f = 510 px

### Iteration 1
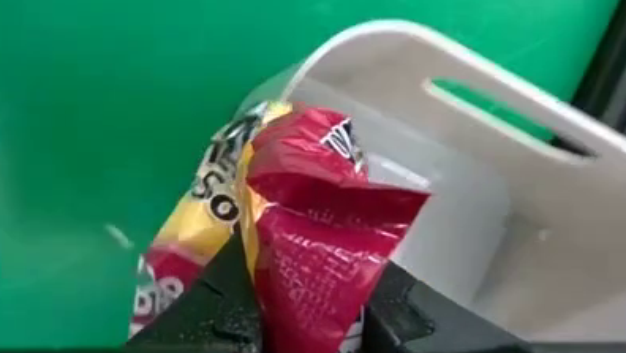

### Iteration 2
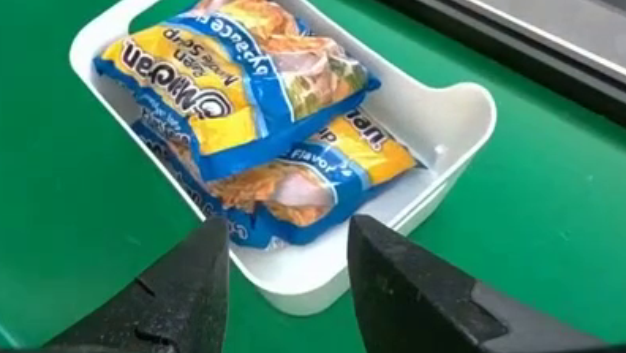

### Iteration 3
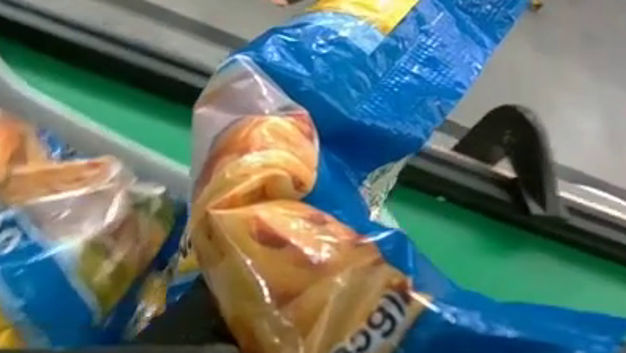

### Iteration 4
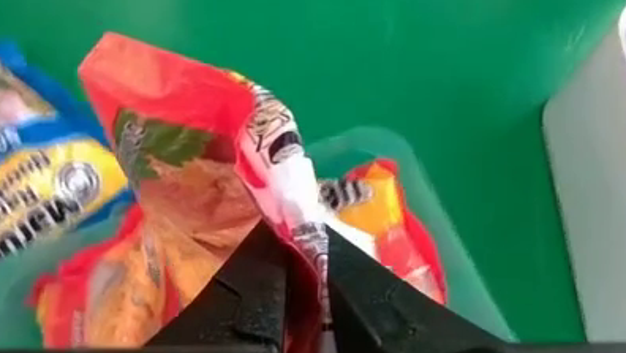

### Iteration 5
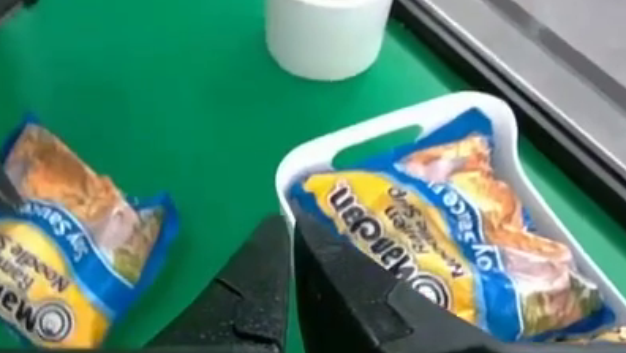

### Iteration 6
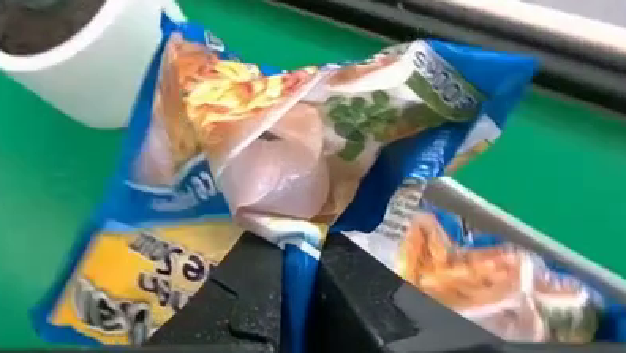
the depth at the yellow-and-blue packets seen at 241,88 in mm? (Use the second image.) Around 253 mm.
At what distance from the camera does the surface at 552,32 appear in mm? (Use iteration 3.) Around 2399 mm.
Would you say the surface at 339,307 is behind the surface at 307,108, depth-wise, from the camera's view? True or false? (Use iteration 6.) False.
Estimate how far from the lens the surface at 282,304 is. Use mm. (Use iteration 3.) Looks like 63 mm.
